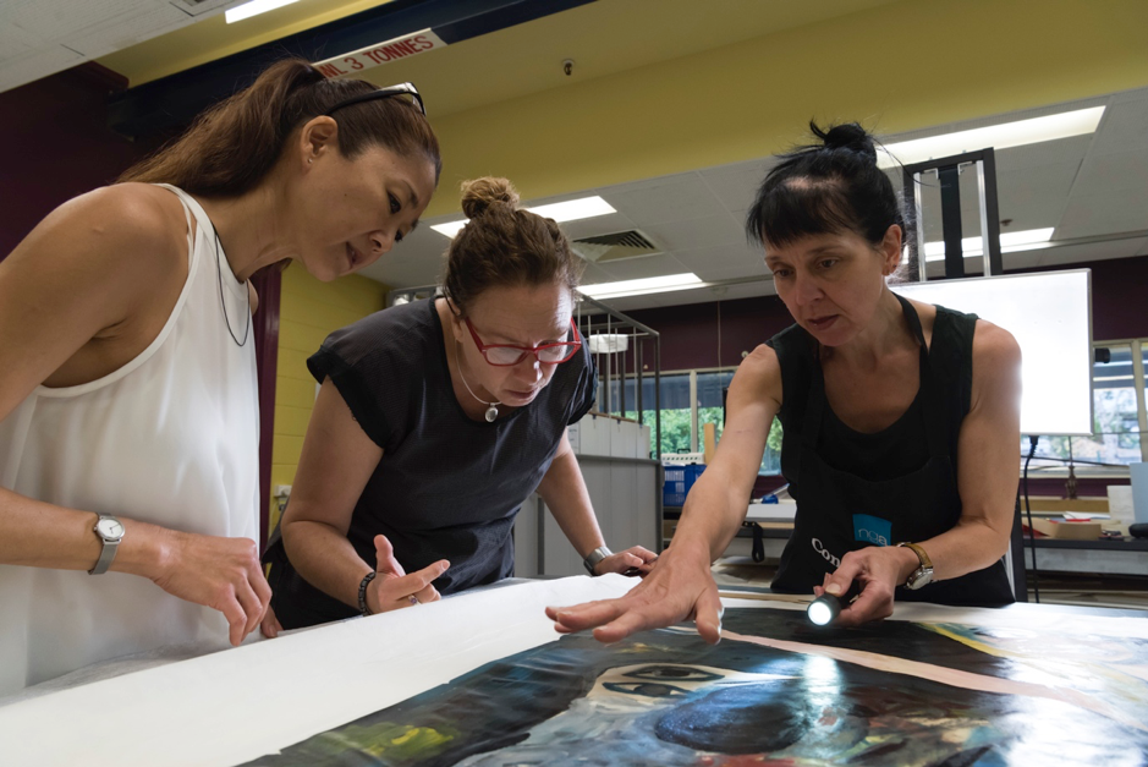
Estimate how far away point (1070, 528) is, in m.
2.947
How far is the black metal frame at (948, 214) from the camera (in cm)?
192.6
